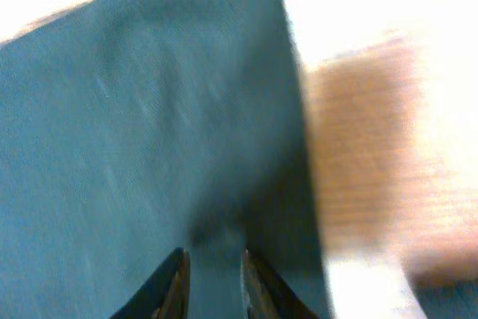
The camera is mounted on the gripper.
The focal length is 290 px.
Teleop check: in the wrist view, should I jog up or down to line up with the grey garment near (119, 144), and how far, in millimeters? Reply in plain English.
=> About 31mm up.
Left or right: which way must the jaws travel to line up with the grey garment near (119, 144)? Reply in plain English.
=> Looks like left.
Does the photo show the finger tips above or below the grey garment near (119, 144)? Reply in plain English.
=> The finger tips appear below the grey garment near (119, 144) in the photo.
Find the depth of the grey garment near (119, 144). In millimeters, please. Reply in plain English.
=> 108mm.
